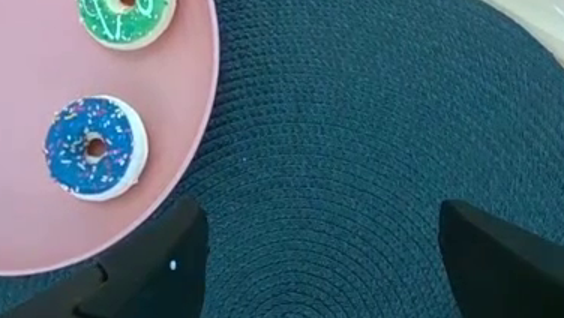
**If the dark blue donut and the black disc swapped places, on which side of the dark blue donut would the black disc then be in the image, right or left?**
left

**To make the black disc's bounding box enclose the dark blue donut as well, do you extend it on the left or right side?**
left

